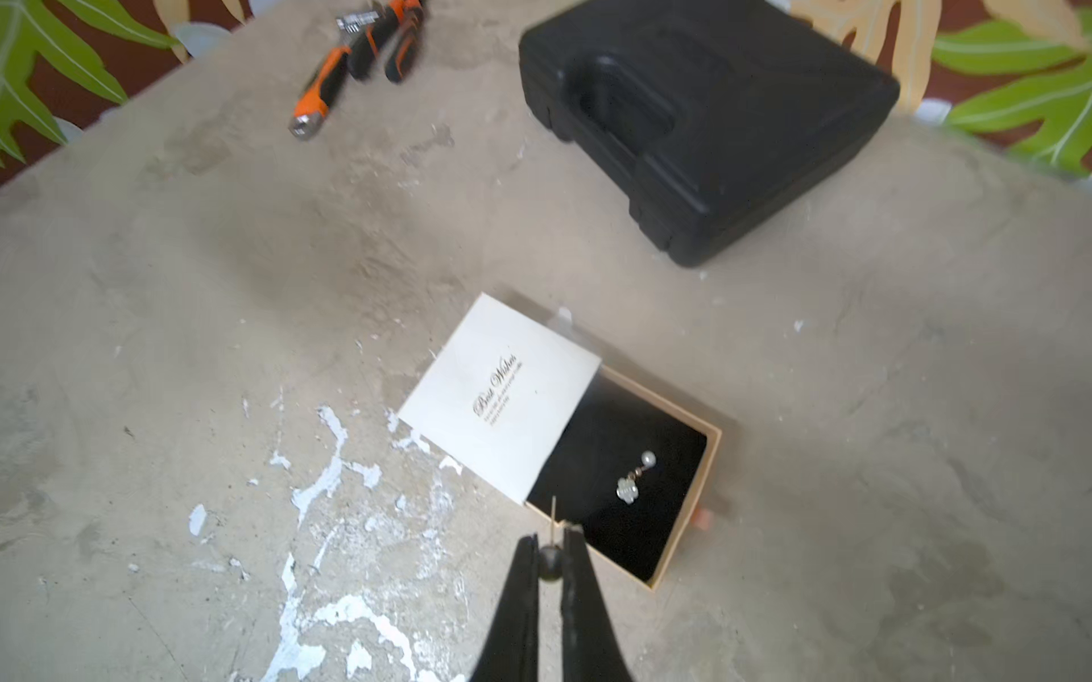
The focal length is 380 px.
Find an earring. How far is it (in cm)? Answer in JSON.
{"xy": [627, 484], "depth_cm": 21.6}
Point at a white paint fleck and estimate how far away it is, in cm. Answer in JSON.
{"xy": [199, 515], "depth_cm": 25.3}
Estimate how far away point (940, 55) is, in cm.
32.3
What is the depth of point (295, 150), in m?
0.38
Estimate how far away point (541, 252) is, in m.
0.31
